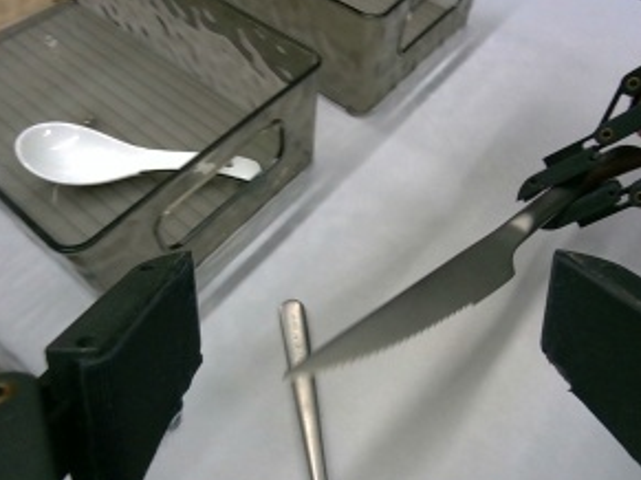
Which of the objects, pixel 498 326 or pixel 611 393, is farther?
pixel 498 326

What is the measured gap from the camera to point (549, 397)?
0.232m

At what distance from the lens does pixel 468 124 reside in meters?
0.328

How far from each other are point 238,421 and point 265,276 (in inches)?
3.01

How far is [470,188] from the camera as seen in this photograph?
0.979 ft

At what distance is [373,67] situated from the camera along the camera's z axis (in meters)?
0.292

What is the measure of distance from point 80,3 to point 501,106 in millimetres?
331

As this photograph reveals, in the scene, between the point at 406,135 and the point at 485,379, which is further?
the point at 406,135

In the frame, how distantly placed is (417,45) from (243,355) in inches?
9.28

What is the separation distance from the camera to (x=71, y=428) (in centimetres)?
6.7

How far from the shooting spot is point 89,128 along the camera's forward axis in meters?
0.290

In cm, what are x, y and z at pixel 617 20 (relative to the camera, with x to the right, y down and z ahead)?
(25.2, -18.6, 39.6)

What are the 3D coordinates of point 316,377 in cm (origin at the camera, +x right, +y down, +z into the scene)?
(-0.2, 6.8, 23.4)

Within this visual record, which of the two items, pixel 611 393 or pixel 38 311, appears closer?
pixel 611 393

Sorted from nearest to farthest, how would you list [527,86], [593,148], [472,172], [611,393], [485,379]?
[611,393] → [593,148] → [485,379] → [472,172] → [527,86]

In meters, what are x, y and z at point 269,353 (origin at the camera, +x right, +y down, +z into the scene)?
(-0.025, 0.057, 0.240)

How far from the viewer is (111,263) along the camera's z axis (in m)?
0.201

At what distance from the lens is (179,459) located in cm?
21.4

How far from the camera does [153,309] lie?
3.10 inches

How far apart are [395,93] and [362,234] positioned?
0.122 metres

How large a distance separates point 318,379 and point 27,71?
0.293 m

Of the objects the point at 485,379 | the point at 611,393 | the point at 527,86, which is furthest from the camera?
the point at 527,86

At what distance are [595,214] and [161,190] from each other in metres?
0.191
